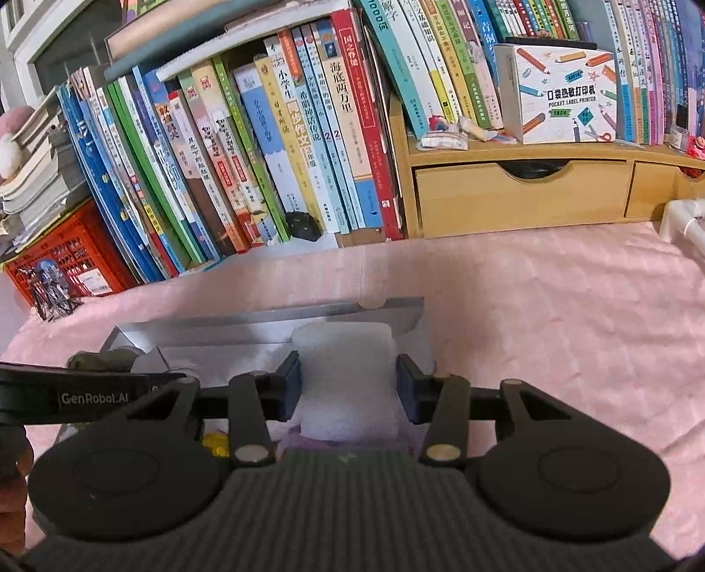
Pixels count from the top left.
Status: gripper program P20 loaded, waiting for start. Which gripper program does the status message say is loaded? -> Program P20
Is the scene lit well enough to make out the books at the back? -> Yes, the scene is lit well enough to make out the individual books, though the image looks a little soft.
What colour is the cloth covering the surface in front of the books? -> The cloth is pale pink.
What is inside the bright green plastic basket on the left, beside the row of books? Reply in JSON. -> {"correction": "The plastic basket on the left is red, not green.", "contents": "a stack of books or papers"}
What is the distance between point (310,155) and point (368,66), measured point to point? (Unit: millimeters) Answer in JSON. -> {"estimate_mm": 115}
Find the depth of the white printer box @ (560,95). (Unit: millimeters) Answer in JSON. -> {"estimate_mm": 216}
